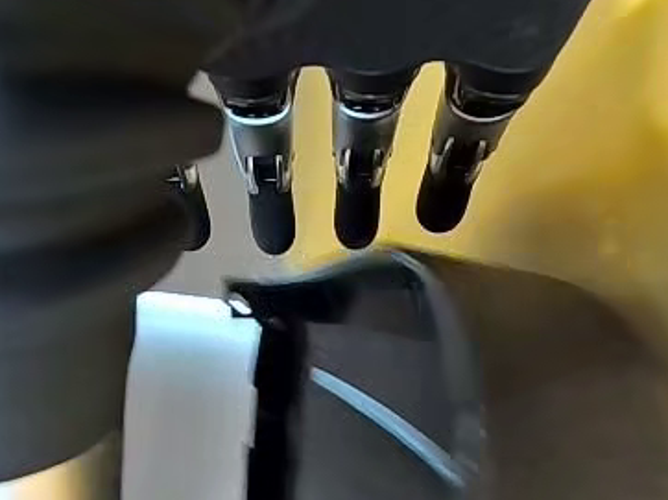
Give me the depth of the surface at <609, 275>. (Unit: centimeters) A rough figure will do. 14 cm, roughly.
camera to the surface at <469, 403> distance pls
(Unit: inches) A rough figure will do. That's 4 in.
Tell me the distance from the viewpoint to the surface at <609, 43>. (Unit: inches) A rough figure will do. I'd estimate 7 in.
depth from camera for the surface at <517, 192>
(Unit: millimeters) Looks like 192 mm.
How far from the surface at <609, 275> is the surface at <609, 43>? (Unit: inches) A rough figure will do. Roughly 3 in in a straight line.
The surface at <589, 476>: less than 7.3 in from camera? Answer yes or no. yes
